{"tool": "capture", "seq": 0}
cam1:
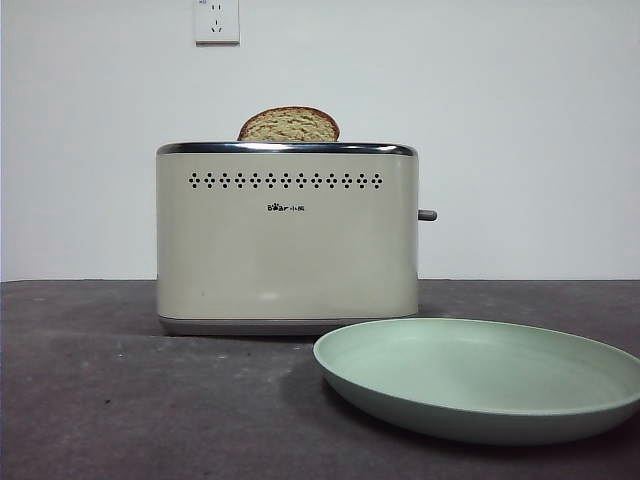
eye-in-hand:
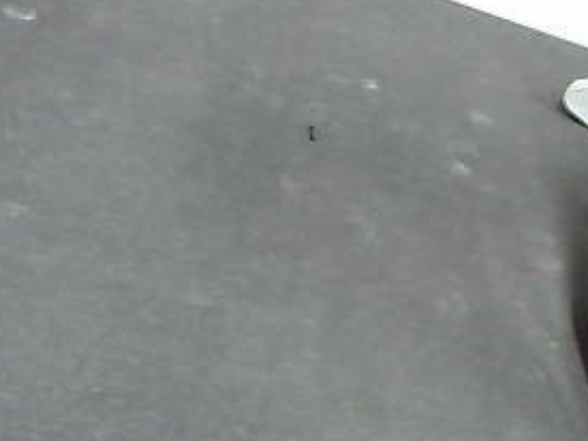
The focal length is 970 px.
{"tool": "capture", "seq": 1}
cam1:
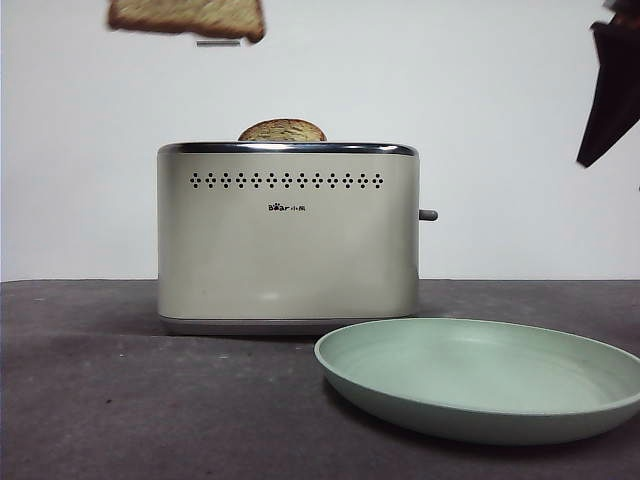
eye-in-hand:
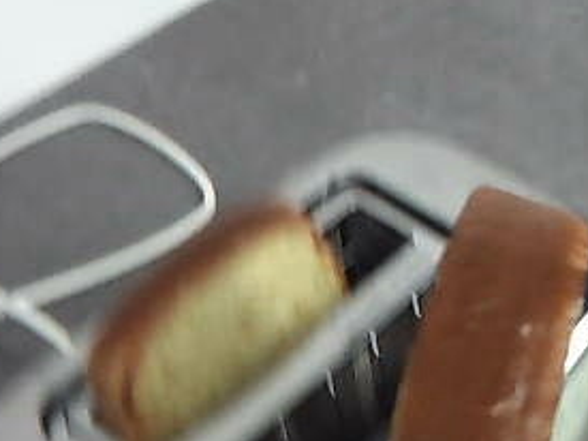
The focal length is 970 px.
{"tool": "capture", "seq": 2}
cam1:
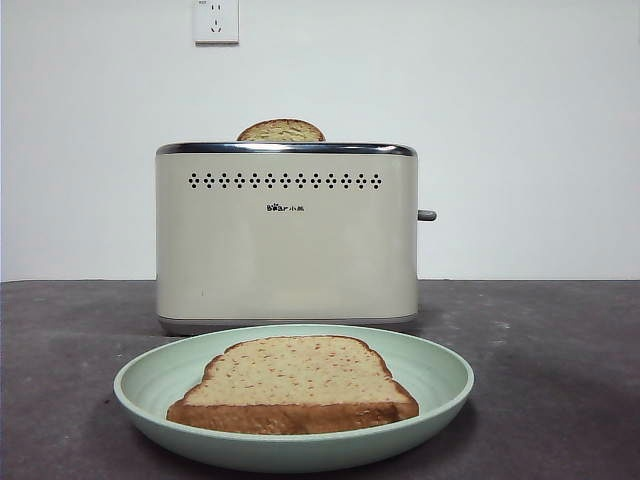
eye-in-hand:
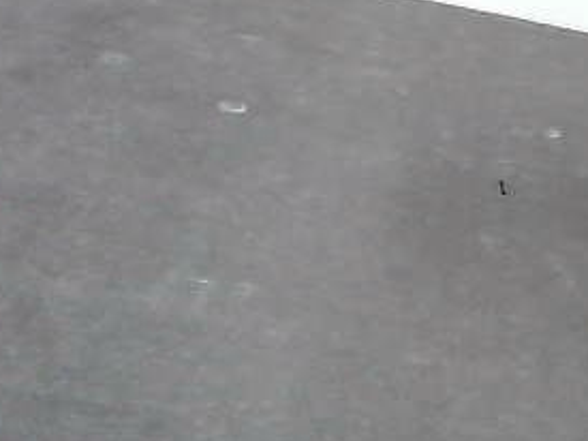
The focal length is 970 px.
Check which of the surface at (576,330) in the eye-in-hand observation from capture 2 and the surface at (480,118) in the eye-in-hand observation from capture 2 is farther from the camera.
The surface at (480,118) in the eye-in-hand observation from capture 2 is further away.
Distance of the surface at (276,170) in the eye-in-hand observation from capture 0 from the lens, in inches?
Looks like 17.4 inches.
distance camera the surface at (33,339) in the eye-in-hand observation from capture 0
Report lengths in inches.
Somewhere near 12.3 inches.
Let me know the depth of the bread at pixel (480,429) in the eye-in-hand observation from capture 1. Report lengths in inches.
I'd estimate 3.4 inches.
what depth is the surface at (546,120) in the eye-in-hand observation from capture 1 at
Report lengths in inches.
27.9 inches, roughly.
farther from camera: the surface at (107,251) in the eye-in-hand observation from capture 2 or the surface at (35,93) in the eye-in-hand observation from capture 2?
That's the surface at (35,93) in the eye-in-hand observation from capture 2.
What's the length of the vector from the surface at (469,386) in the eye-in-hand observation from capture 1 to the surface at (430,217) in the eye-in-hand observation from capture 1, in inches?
Close to 12.5 inches.
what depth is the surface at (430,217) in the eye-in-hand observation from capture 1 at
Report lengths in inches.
Somewhere near 15.9 inches.
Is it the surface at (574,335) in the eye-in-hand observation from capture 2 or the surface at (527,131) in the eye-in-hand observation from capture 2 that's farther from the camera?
I think the surface at (527,131) in the eye-in-hand observation from capture 2.
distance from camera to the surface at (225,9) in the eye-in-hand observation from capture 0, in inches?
23.0 inches.
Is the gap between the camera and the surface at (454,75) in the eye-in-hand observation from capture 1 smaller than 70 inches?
yes
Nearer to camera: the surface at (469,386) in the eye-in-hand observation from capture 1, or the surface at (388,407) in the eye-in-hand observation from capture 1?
Going with the surface at (469,386) in the eye-in-hand observation from capture 1.
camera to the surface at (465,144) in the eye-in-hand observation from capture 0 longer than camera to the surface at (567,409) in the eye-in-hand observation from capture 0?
yes
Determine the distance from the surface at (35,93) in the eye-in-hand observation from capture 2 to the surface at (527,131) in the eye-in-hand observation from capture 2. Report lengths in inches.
They're about 10.1 inches apart.
